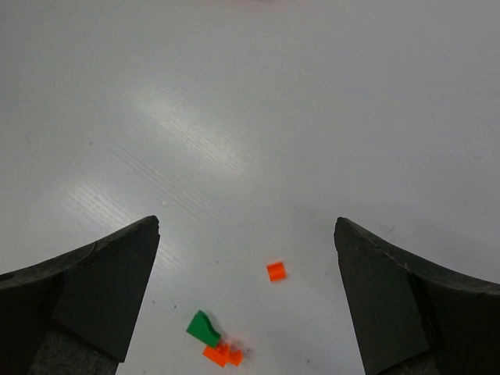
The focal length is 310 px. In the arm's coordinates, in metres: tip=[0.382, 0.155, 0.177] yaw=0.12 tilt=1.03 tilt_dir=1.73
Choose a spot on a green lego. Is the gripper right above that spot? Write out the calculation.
Green lego: pixel (200, 328)
Spot straight below the gripper: (263, 229)
Offset right in the picture ≈ -0.060 m
Offset up in the picture ≈ -0.095 m
Picture right, in the arm's axes = (cos(yaw), sin(yaw)) = (cos(0.12), sin(0.12)) = (0.993, 0.120)
Picture up, in the arm's axes = (-sin(yaw), cos(yaw)) = (-0.120, 0.993)
Move = offset right × picture right + offset up × picture up = -0.060 × (0.993, 0.120) + (-0.095) × (-0.120, 0.993) = (-0.048, -0.102) m
Goal = tip + move = (0.382, 0.155) + (-0.048, -0.102) = (0.334, 0.053) m
Length of the move = √((-0.048)² + (-0.102)²) = 0.113 m
Lined up (within 0.02 m)? 0.113 ≥ 0.02, so no
